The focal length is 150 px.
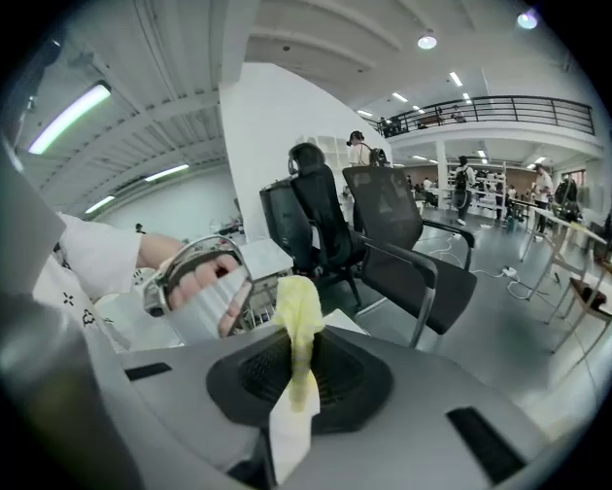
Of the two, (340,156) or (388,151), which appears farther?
(388,151)

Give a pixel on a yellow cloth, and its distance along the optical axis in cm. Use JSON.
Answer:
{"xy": [298, 304], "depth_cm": 10.3}

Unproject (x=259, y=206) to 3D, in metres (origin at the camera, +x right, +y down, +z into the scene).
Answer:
(-0.570, -0.478, 1.744)

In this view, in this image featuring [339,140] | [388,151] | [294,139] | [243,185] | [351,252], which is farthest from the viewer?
[388,151]

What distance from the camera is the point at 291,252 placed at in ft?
4.881

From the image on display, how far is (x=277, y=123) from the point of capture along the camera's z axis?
1.963m

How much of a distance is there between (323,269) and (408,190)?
1.055 m

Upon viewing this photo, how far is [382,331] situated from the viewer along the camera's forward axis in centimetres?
86.1

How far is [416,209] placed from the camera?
0.761 meters

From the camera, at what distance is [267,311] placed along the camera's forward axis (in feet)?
4.265

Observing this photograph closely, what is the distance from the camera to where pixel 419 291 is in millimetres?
511

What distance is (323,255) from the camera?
3.261 ft

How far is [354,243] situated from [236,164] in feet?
5.071

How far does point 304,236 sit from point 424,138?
5.457 meters

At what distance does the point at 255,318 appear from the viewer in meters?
1.238

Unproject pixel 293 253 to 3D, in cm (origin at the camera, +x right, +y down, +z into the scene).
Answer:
(-12.4, 8.4, 147.7)

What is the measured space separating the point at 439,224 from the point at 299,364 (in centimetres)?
99.5

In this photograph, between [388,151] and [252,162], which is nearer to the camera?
[252,162]
